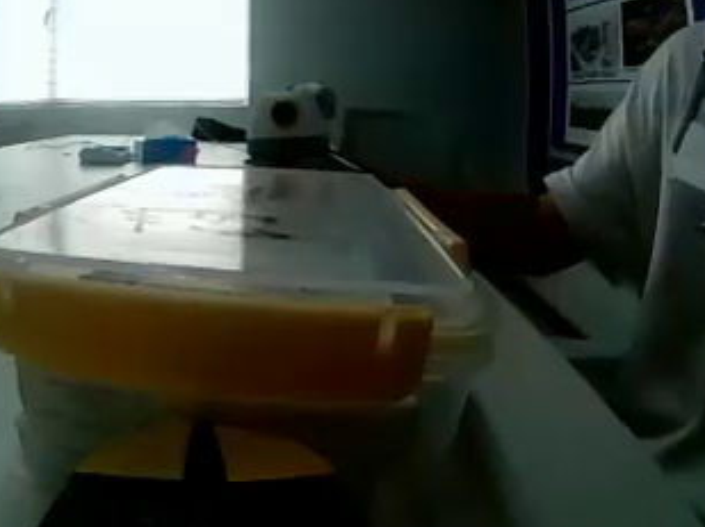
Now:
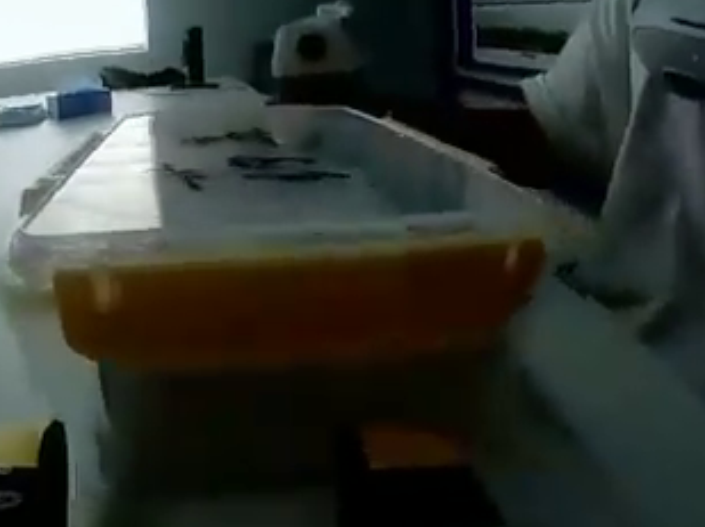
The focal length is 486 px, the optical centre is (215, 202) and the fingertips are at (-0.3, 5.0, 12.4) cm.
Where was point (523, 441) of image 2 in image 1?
[453, 521]
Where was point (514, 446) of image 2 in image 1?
[440, 524]
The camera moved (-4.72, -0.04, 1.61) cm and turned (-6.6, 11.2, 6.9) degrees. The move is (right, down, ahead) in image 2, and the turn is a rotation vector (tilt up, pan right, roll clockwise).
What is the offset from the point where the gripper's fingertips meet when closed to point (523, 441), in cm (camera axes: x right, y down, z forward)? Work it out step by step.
Match in image 1: (453, 521)
Lens distortion: too large to triangulate
Estimated depth: about 14.0 cm
Right of the camera: about 11.7 cm
Down from the camera: about 9.1 cm
Offset = (right, down, depth) - fingertips = (11.7, 9.1, 14.0) - (-0.3, 5.0, 12.4) = (12.0, 4.1, 1.6) cm
Would the fingertips close on that exact spot? no
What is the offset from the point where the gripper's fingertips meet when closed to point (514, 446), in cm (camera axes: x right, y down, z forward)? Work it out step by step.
Match in image 1: (440, 524)
Lens distortion: too large to triangulate
Estimated depth: about 13.9 cm
Right of the camera: about 11.2 cm
Down from the camera: about 9.1 cm
Offset = (right, down, depth) - fingertips = (11.2, 9.1, 13.9) - (-0.3, 5.0, 12.4) = (11.5, 4.1, 1.5) cm
Would the fingertips close on that exact spot? no
